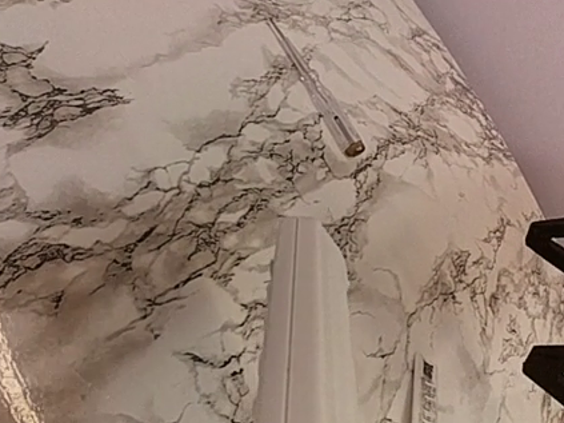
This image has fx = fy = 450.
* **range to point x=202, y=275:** 20.7 cm
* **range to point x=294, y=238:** 12.9 cm
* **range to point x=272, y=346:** 9.1 cm
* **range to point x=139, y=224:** 19.9 cm
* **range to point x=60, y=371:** 14.8 cm
